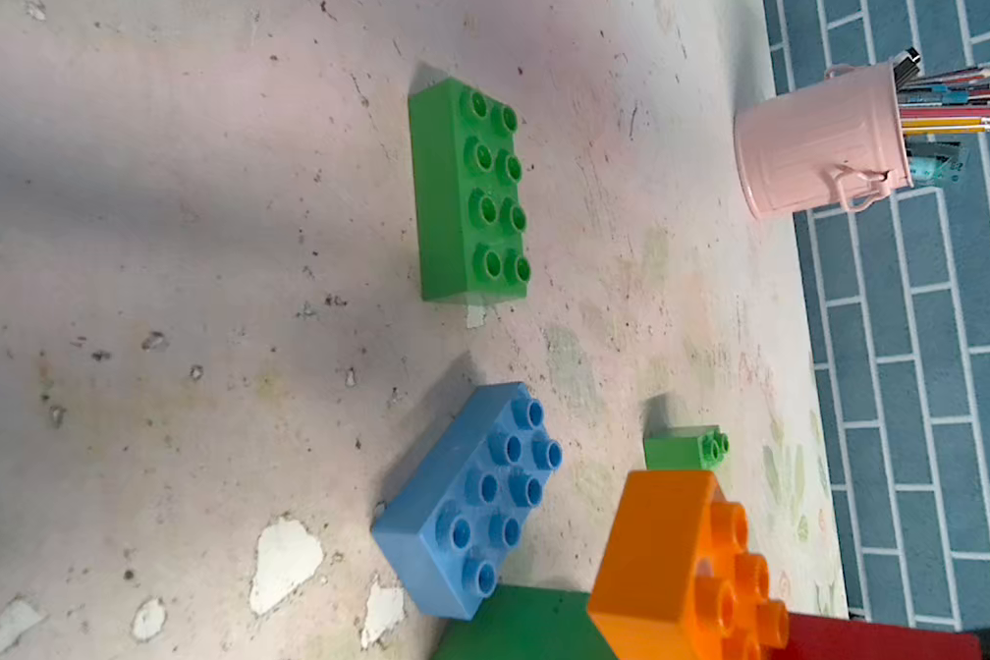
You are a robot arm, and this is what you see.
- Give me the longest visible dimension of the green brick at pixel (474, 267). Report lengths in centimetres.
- about 6.5 centimetres
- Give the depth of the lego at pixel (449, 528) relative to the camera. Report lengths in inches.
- about 6.8 inches
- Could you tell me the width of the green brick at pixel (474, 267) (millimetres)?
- about 34 millimetres
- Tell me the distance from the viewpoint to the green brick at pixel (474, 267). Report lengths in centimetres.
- about 20.2 centimetres
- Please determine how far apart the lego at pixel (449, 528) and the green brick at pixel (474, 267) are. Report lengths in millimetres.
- about 72 millimetres
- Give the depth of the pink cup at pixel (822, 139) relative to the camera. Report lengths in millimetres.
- about 495 millimetres
